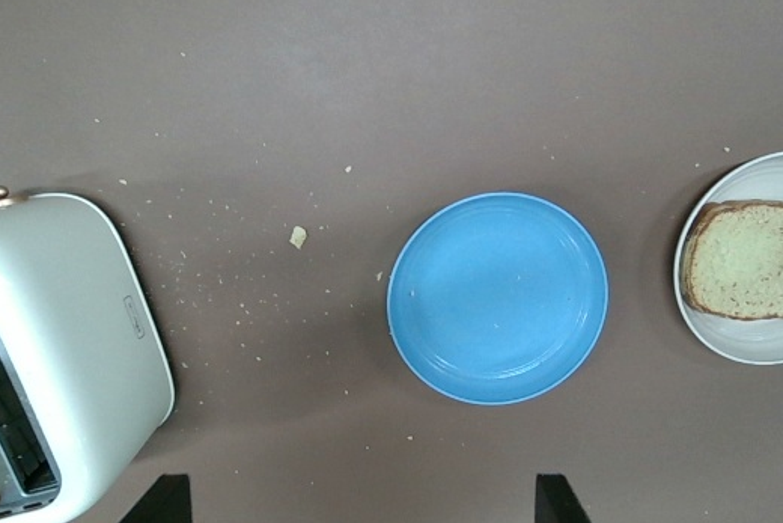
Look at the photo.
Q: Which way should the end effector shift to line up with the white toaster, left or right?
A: Left.
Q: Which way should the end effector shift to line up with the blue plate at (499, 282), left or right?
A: Right.
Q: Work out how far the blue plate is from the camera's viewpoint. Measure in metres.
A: Approximately 0.532 m.
